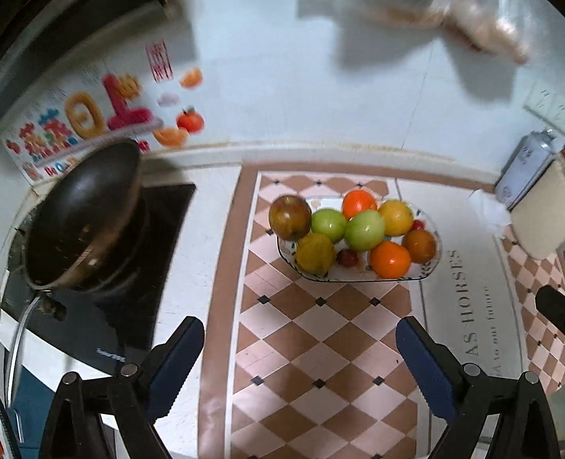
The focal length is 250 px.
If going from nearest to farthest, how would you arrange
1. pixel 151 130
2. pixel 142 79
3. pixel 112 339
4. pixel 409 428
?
pixel 409 428, pixel 112 339, pixel 142 79, pixel 151 130

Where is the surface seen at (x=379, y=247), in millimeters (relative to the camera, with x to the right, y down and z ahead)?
(135, 24, 322)

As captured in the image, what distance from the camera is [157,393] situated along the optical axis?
0.06 metres

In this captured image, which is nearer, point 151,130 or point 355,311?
point 355,311

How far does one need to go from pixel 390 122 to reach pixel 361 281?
31.3 centimetres

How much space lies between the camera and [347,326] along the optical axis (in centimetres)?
31.7

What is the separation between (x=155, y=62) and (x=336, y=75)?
0.33 metres

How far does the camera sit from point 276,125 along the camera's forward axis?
0.45m

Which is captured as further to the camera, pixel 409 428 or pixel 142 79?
pixel 142 79

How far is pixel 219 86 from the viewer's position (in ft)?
1.24

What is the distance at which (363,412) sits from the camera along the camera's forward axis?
0.24 m

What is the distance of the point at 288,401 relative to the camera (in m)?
0.26

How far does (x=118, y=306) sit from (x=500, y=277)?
2.354 feet

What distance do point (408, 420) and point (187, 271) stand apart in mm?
411

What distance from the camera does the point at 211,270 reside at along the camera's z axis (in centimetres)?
37.9

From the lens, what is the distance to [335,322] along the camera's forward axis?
32.1 cm

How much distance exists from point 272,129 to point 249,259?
0.26 meters

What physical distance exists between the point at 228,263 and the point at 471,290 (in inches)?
16.76

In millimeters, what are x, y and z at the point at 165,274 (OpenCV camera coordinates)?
(-200, 73, 376)

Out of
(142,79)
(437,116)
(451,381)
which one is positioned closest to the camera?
(451,381)

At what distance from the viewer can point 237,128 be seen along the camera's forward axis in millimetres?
461

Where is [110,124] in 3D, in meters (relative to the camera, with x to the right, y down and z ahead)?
(-0.399, -0.249, 0.423)
